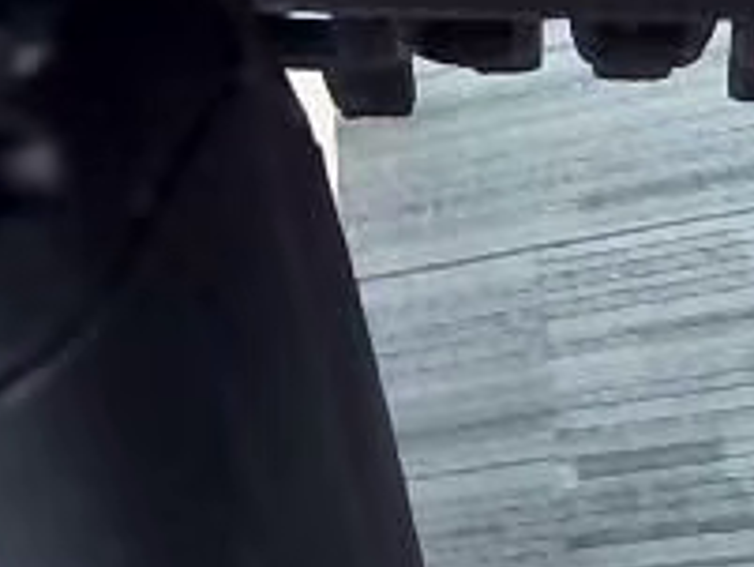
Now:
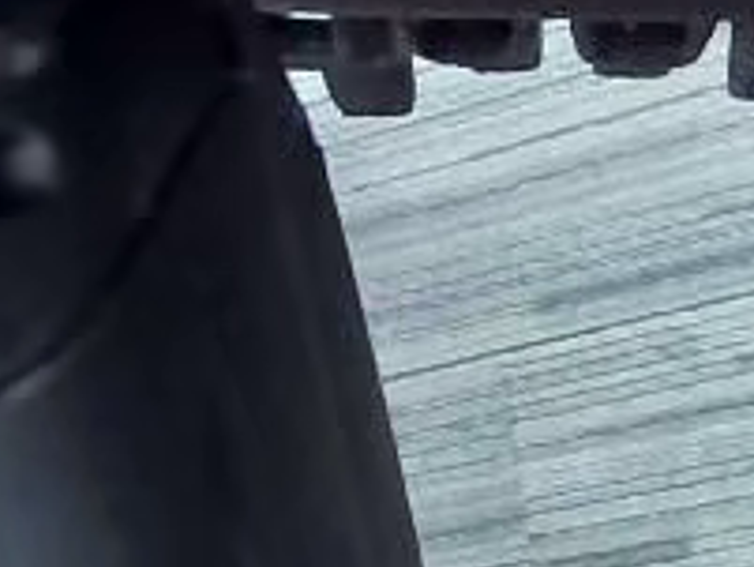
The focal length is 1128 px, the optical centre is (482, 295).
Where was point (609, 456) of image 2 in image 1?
[645, 356]
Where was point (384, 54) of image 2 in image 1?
on the gripper
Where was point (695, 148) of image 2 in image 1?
out of view
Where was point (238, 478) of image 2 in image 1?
on the gripper
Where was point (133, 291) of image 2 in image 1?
on the gripper
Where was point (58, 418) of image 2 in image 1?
on the gripper
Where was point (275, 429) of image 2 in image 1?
on the gripper
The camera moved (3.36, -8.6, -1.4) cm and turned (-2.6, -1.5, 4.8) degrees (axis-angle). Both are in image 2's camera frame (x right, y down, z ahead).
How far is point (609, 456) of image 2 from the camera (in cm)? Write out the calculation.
In image 1: (645, 356)
Lens distortion: small
With the camera's turn undone = (645, 356) rotated by (2.6, 1.5, -4.8) degrees = (677, 290)
Parallax in y = 290 - 456 = -166 px
Pixels from centre = 290 - 295 = -5 px
Depth = (focal length × move down - pixels from centre × move ahead) / parallax = (1128 × (-8.6) - (-5) × (-1.4)) / (-166) = (-9700.8 - 7) / (-166) = -9707.8 / (-166) = 58.5 cm
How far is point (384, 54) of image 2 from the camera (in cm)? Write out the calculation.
In image 1: it moves with the camera, so can't triangulate
Depth ≈ 10.0 cm
